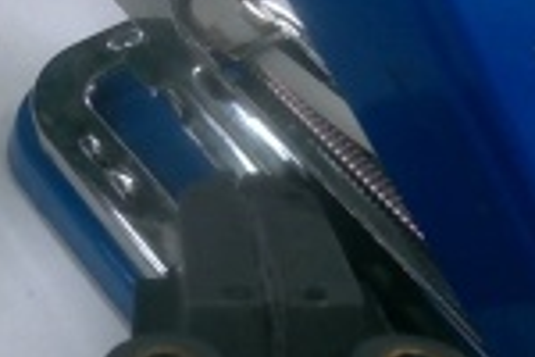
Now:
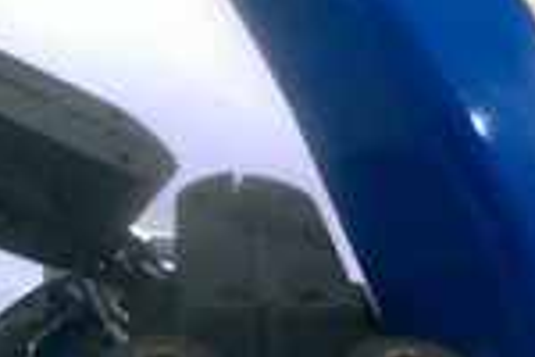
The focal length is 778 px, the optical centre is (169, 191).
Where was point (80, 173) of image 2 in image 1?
moved
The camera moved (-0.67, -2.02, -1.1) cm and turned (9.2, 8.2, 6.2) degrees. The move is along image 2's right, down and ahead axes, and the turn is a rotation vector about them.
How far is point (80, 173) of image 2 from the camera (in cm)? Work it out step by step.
In image 1: it moved, so can't triangulate
Depth by eye ≈ 11.2 cm
